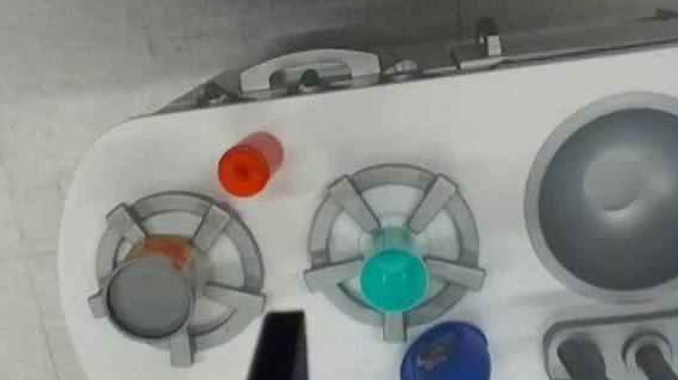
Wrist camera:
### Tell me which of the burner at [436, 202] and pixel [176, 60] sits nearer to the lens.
burner at [436, 202]

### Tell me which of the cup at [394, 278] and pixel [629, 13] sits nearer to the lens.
cup at [394, 278]

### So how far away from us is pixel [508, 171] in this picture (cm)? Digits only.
67.1

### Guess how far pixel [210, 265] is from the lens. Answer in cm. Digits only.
68.5

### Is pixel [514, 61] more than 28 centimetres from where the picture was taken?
yes

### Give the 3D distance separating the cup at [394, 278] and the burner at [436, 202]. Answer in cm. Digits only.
6.5

